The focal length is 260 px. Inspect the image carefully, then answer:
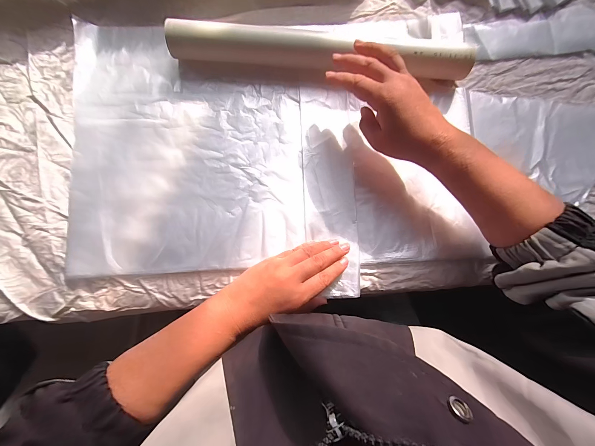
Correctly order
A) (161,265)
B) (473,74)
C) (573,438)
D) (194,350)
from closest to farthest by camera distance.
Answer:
1. (573,438)
2. (194,350)
3. (161,265)
4. (473,74)

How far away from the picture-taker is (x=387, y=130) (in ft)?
0.853

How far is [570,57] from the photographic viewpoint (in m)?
0.354

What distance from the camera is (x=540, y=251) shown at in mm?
224

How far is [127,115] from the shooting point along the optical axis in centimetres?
31.7

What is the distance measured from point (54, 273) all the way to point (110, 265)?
0.204ft

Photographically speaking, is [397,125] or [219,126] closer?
[397,125]

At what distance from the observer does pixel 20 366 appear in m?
0.423

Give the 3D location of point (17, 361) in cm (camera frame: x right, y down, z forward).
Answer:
(-45.5, 22.6, 42.0)

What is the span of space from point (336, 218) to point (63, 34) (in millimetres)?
415

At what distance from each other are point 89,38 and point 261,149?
9.98 inches

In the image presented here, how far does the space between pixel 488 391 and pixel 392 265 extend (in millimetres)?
143

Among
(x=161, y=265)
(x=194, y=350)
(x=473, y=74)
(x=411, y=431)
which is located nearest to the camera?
(x=411, y=431)

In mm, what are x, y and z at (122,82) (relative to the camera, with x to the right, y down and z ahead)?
(-220, -177, 325)

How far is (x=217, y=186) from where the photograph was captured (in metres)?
0.314

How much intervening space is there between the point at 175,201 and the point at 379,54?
0.277m

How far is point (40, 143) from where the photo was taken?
12.10 inches

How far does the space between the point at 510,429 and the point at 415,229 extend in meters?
0.215

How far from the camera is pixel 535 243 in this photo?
225 mm

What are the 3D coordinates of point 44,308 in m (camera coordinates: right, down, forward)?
(-0.293, 0.099, 0.298)

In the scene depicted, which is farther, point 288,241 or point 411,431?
point 288,241

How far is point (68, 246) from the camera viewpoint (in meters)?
0.294

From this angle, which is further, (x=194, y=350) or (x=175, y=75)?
(x=175, y=75)
